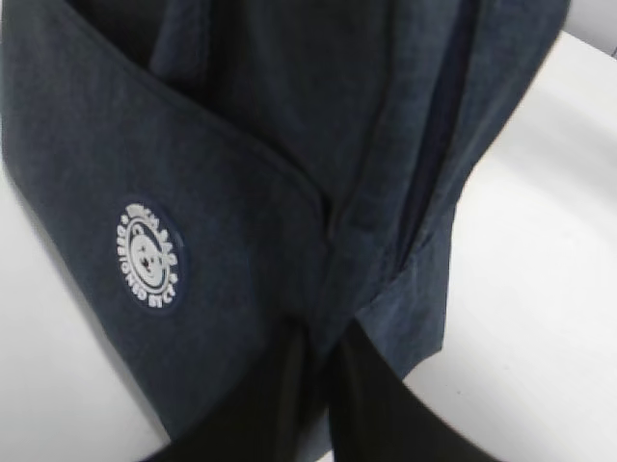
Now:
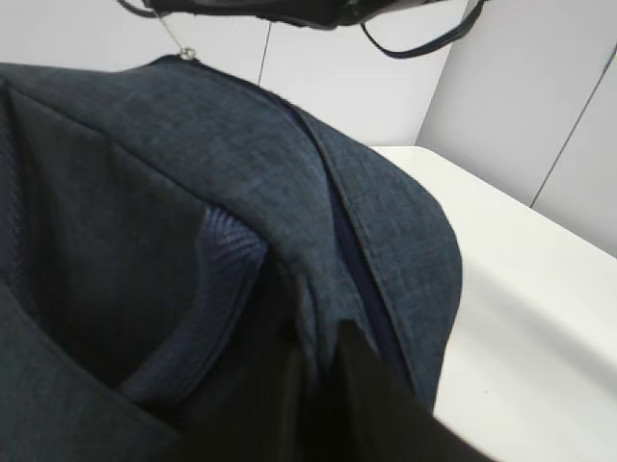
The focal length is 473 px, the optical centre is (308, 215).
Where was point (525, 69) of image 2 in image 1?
out of view
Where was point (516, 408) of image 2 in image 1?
[607, 261]
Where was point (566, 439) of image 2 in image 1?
out of view
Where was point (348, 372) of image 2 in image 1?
on the gripper
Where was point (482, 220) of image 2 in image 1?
[564, 72]
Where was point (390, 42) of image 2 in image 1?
out of view
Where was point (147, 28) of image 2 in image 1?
out of view
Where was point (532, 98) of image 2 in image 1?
out of view
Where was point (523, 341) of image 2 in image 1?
[613, 195]
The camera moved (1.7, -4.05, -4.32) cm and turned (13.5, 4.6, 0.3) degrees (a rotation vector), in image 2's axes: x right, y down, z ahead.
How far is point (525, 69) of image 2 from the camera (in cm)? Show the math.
Match in image 1: out of view, so can't triangulate
Depth by eye ≈ 76.1 cm
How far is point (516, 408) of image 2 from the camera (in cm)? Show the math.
Match in image 1: (607, 261)
Lens distortion: small
With the camera's turn undone = (607, 261) rotated by (-13.5, -4.6, -0.3) degrees = (570, 372)
Parallax in x = 570 - 516 = 54 px
Pixels from centre = 570 - 308 = 262 px
Depth = (focal length × move right - pixels from centre × move ahead) / parallax = (473 × 1.7 - 262 × (-4.32)) / 54 = (804.1 - (-1131.84)) / 54 = 1935.94 / 54 = 35.9 cm
